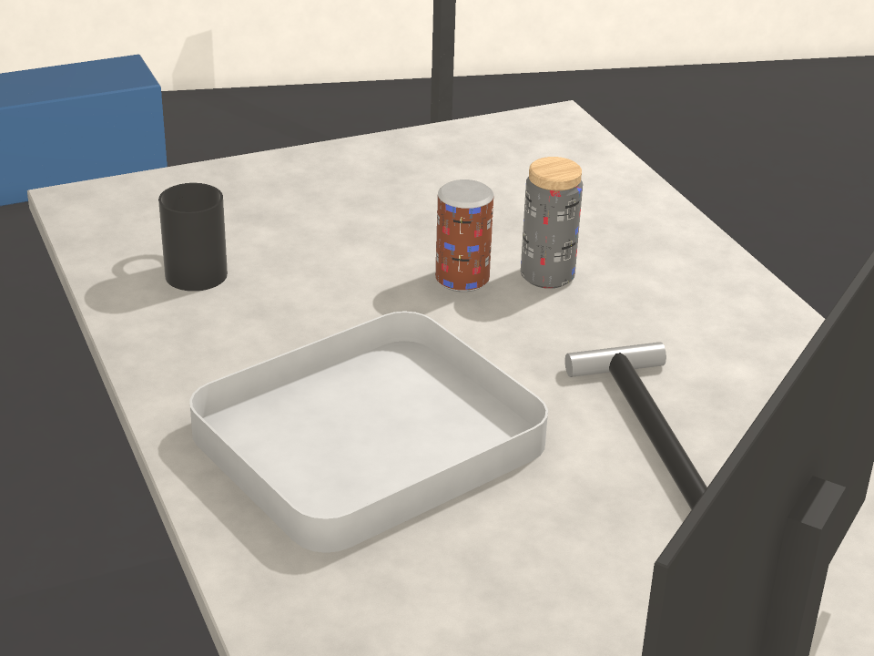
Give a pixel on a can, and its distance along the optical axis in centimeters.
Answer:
(463, 235), 180.6 centimeters

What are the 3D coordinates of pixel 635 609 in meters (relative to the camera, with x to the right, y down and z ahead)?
(0.181, 0.257, 1.404)

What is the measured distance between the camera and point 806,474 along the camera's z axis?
1.108 metres

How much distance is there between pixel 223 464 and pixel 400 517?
0.636 ft

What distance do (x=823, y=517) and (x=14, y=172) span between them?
270.7 centimetres

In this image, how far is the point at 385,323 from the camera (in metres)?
1.735

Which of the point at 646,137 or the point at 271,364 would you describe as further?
the point at 646,137

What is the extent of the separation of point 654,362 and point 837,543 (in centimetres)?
41.6

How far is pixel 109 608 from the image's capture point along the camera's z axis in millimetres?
2420

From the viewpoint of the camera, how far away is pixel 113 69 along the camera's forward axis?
3.548m

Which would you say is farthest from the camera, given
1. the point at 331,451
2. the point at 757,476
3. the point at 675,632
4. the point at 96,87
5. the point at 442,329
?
the point at 96,87

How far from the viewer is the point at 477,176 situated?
6.906ft

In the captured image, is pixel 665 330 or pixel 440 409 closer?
pixel 440 409

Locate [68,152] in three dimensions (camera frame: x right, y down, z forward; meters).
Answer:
(-0.833, -0.396, 3.481)

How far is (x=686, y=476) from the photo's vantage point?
153.0 centimetres

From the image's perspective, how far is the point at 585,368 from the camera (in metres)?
1.698

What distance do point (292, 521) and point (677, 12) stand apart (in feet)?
9.839

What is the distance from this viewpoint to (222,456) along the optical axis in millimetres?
1545

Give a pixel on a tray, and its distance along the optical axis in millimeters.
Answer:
(366, 428), 1617 millimeters
